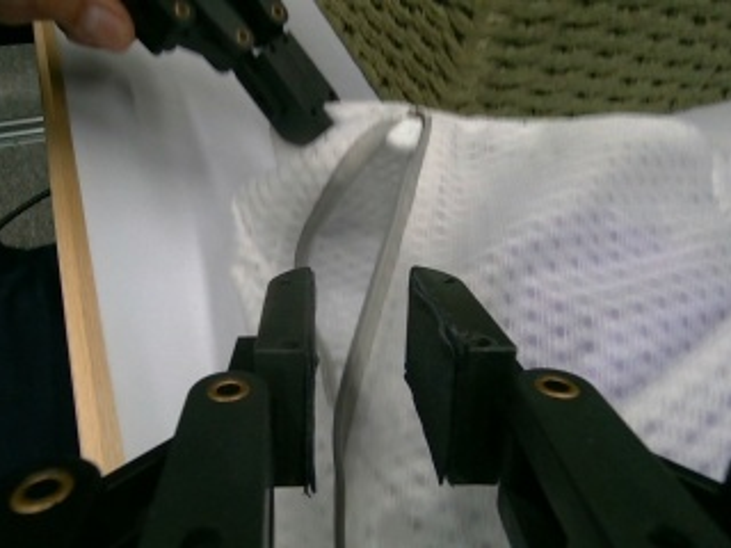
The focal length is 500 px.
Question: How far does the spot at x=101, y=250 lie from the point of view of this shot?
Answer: Roughly 20.0 cm from the viewpoint.

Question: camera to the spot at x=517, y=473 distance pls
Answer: It's roughly 6.9 cm from the lens.

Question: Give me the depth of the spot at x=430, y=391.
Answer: The depth is 8.2 cm.

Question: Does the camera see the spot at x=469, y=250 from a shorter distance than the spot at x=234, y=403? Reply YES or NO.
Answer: NO

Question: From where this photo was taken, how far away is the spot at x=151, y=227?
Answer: Estimated at 21.0 cm.

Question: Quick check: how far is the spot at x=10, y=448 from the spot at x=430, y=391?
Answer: It's about 21.0 cm.

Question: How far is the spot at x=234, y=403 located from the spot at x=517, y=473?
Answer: Looks like 3.9 cm.

